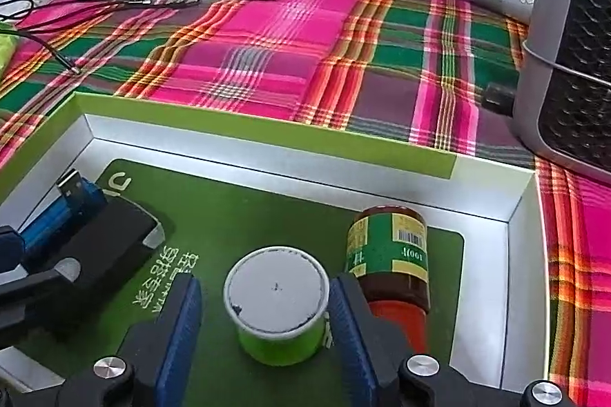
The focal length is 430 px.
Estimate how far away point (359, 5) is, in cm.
35.2
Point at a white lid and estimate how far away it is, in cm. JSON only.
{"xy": [276, 313], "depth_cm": 12.6}
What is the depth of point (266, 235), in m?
0.184
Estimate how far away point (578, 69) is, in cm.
15.4
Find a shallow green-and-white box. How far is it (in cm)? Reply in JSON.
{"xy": [264, 124], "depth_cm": 18.9}
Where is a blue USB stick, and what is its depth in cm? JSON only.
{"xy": [63, 203], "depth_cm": 17.7}
